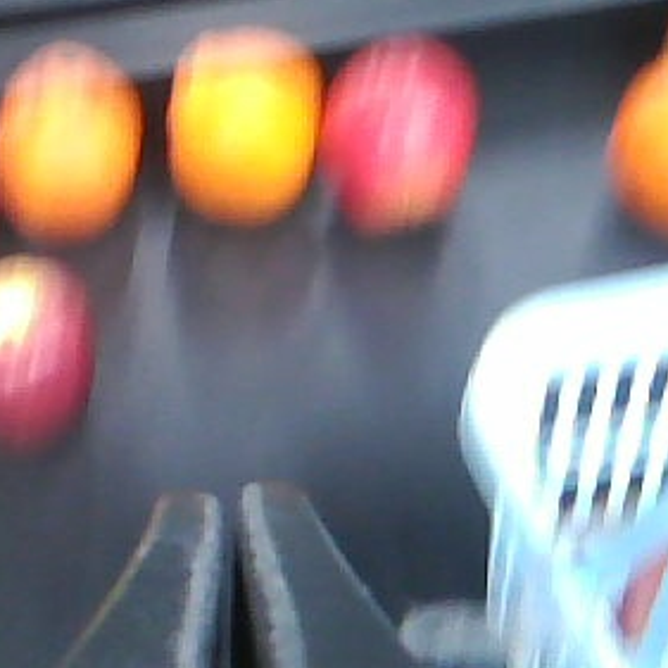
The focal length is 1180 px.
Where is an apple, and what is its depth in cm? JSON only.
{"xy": [402, 105], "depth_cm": 70.2}
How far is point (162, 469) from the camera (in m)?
0.62
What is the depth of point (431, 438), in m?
0.63
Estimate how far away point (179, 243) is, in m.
0.76
